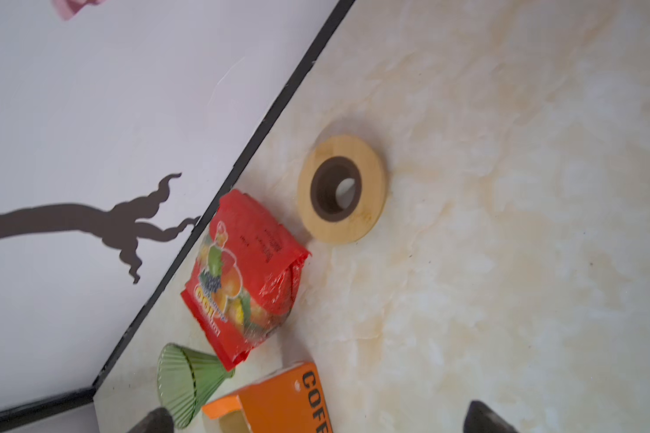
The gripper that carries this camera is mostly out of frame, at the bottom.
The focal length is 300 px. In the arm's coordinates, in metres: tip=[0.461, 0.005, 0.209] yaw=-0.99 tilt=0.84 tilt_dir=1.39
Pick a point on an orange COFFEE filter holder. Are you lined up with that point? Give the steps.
Orange COFFEE filter holder: at (291, 426)
Spot straight below the gripper: (461, 329)
Offset right in the image ~ -0.133 m
Offset up in the image ~ -0.086 m
Image right, in the arm's axes = (cos(yaw), sin(yaw)) = (cos(-0.99), sin(-0.99)) = (0.549, -0.836)
Image up, in the arm's axes = (-sin(yaw), cos(yaw)) = (0.836, 0.549)
Move = offset right * image right + offset up * image up = -0.133 * (0.549, -0.836) + (-0.086) * (0.836, 0.549) = (-0.145, 0.064) m
Target = tip + move = (0.461, 0.005) + (-0.145, 0.064) = (0.316, 0.069) m
Length of the move = sqrt((-0.145)**2 + 0.064**2) = 0.158 m
Lined up (within 0.02 m)? 0.158 >= 0.02, so no
